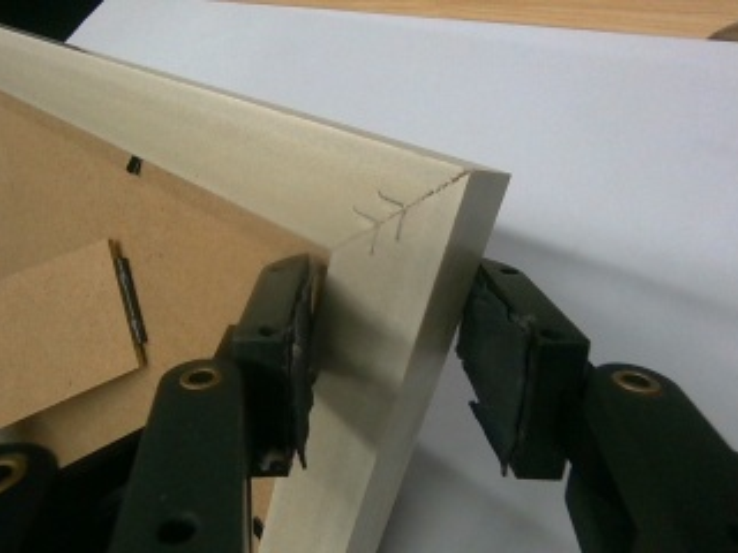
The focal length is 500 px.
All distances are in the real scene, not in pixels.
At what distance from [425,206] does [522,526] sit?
138 millimetres

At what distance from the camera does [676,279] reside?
0.647 feet

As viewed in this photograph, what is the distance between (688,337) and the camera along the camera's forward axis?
18.6cm

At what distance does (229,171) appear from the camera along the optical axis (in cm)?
12.0

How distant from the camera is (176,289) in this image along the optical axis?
16.0cm

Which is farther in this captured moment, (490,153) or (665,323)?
(490,153)

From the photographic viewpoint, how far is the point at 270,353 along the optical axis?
0.072m

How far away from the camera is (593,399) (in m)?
0.068

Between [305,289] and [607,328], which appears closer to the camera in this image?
[305,289]

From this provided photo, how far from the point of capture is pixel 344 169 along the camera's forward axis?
0.309 feet

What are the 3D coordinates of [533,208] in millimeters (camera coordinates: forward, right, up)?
(231, 74, 31)

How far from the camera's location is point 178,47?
0.400 meters

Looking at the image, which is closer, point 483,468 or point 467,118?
point 483,468

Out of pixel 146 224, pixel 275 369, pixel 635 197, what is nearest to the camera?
pixel 275 369

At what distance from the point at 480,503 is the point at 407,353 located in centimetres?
11.7

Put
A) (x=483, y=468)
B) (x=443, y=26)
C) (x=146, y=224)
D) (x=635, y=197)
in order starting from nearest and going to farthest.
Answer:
(x=146, y=224) → (x=483, y=468) → (x=635, y=197) → (x=443, y=26)

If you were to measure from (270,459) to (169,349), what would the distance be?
104mm

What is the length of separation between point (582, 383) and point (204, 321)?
0.114 meters

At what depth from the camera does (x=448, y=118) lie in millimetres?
272

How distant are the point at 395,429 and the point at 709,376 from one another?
13.8 cm

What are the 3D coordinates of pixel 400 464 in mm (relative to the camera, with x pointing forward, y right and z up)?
(110, 7, -41)

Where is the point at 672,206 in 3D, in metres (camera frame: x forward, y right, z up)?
(0.212, 0.123, 0.029)

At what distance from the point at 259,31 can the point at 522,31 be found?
19.5 centimetres
